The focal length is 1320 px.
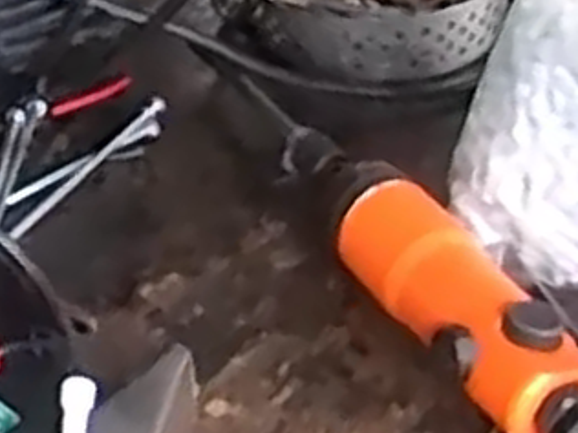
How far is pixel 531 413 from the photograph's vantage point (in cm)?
42.0

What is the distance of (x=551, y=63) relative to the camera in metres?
0.466

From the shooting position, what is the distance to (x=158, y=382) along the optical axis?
1.399 feet

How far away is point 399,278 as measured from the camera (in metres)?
0.467

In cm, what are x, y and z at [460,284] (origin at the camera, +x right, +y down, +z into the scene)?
(5.8, 2.3, 44.8)

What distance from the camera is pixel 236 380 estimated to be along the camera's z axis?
474 mm

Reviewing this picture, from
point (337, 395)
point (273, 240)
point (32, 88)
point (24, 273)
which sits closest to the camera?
point (24, 273)

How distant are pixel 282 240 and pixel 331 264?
0.097ft

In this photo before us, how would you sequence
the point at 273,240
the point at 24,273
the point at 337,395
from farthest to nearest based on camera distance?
1. the point at 273,240
2. the point at 337,395
3. the point at 24,273

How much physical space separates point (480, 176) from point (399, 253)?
51mm

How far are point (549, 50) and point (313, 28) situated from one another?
190 millimetres

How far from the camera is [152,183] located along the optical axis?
1.937ft

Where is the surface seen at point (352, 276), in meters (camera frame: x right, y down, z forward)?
(0.024, 0.023, 0.506)

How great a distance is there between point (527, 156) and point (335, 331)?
0.315 feet

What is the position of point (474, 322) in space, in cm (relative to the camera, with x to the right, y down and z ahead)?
(6.1, 3.5, 43.6)

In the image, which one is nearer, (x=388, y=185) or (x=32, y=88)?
(x=388, y=185)

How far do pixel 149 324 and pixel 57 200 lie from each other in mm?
99

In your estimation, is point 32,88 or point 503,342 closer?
point 503,342

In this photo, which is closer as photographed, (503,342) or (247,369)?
(503,342)

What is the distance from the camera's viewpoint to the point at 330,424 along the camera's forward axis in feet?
1.491

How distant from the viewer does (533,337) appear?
42.3 cm

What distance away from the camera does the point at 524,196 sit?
48.6 cm

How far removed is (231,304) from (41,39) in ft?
0.545
